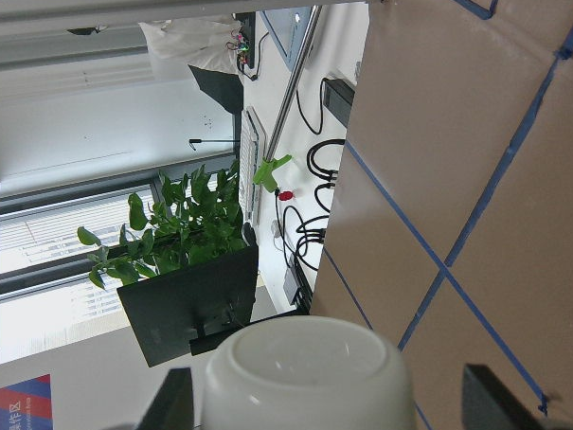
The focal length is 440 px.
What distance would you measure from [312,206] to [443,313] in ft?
1.766

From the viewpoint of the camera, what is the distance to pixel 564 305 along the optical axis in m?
0.352

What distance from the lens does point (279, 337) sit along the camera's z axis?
13.1 centimetres

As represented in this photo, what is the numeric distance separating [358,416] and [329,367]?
0.049 feet

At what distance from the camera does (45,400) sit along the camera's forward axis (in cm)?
229.7

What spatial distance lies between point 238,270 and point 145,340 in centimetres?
31.4

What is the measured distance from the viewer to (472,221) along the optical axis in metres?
0.429

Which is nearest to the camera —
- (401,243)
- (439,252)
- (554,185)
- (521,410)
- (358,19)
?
(521,410)

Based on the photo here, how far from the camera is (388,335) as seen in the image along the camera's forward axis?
0.651 meters

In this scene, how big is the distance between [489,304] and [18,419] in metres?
2.555

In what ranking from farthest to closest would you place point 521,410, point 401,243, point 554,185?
point 401,243, point 554,185, point 521,410

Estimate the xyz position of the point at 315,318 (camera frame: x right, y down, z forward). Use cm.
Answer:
(0.9, 3.3, 14.1)

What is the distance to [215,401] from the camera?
4.60 inches

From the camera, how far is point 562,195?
1.085 feet

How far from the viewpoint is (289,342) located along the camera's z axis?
129mm

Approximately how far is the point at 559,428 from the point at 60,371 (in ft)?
9.059

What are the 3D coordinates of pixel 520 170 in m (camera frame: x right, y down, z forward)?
(0.193, -0.036, 0.360)

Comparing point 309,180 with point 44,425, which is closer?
point 309,180

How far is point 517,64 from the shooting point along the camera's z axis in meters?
0.339

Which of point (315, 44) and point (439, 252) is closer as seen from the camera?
point (439, 252)

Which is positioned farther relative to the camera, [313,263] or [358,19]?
[313,263]

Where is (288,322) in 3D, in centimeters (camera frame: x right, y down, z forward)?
(0.1, 3.4, 13.8)

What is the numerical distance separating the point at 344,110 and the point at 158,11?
39.1cm
